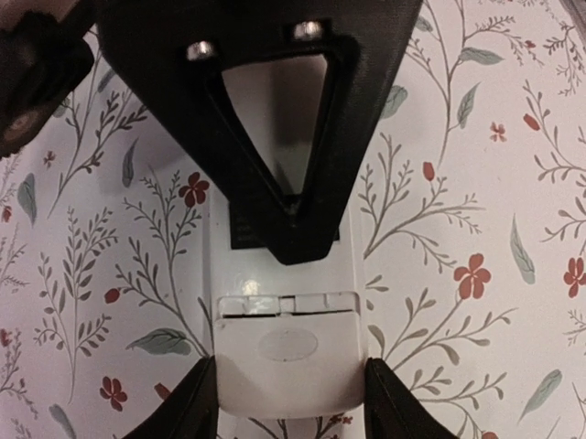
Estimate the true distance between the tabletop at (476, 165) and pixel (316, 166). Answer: Roughly 0.089 m in a straight line.
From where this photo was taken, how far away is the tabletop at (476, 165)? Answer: That's 0.120 m.
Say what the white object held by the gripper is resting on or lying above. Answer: It is above a surface with a floral pattern.
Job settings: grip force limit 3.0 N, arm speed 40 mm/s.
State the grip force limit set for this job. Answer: 3.0 N
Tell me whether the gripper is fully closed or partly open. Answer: The gripper is partly open, with its fingers on either side of an object.
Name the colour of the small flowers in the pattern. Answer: The small flowers are red.
